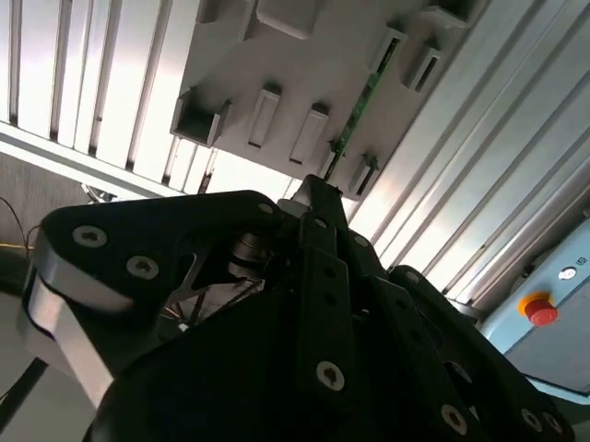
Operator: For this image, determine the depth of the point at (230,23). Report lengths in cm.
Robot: The depth is 30.3 cm.
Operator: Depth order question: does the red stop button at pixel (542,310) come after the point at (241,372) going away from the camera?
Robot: Yep.
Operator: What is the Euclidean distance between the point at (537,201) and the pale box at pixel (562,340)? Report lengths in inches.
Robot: Roughly 7.6 in.
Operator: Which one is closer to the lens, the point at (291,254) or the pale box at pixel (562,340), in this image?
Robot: The point at (291,254) is closest.
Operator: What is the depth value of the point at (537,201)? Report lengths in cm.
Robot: About 38.1 cm.
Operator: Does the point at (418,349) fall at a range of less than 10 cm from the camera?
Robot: Yep.
